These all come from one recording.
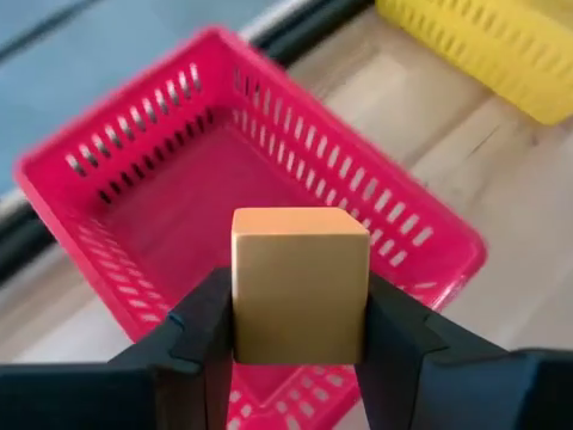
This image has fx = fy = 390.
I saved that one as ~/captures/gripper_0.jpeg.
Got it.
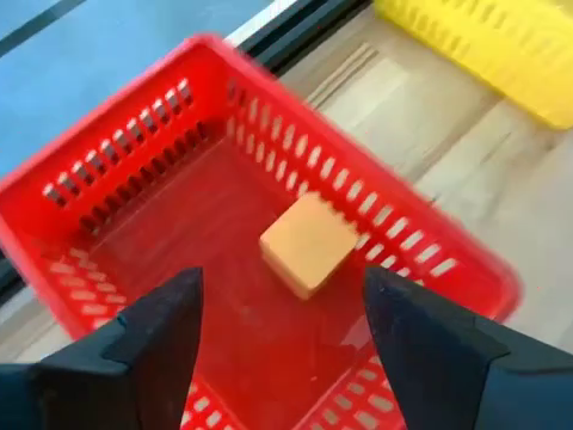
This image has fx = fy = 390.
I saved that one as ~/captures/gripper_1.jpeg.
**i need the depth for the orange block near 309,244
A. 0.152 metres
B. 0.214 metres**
A. 0.152 metres

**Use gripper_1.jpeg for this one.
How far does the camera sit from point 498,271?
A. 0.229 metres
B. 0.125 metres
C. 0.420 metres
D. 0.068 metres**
B. 0.125 metres

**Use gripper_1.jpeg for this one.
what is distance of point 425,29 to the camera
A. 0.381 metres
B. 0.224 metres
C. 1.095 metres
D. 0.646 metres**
B. 0.224 metres

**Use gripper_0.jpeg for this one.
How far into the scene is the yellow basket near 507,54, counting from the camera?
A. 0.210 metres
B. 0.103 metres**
A. 0.210 metres

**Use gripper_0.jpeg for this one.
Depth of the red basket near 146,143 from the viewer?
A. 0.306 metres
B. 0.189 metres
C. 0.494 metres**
B. 0.189 metres

